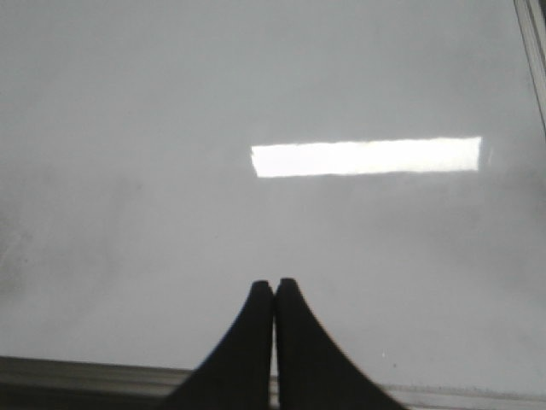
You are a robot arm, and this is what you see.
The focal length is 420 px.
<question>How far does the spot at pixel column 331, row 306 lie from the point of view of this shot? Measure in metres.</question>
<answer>~0.283 metres</answer>
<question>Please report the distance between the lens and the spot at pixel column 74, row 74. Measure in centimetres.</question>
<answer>~39.4 centimetres</answer>
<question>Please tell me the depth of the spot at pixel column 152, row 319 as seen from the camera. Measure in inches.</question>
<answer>~11.6 inches</answer>
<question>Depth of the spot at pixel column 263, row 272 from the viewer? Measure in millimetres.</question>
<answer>~298 millimetres</answer>
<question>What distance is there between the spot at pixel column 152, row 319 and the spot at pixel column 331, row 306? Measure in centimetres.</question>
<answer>~12.6 centimetres</answer>
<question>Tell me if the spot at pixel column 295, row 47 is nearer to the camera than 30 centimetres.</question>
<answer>no</answer>
